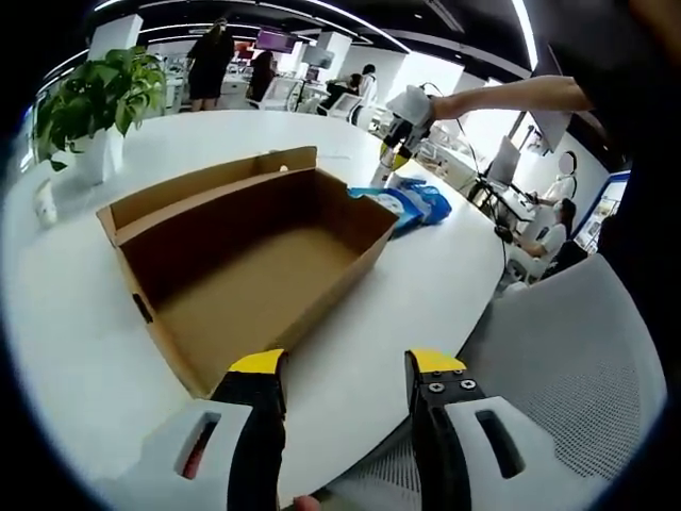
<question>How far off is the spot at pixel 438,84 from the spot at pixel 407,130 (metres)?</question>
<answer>Roughly 5.319 m</answer>
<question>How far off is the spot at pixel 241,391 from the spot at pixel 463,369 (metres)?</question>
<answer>Roughly 0.093 m</answer>
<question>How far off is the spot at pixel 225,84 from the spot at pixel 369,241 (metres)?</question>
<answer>Roughly 2.991 m</answer>
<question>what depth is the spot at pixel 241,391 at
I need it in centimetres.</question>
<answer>Roughly 6.7 cm</answer>
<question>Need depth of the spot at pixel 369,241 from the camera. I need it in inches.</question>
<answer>Roughly 12.9 in</answer>
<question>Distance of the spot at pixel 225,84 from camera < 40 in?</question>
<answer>No</answer>
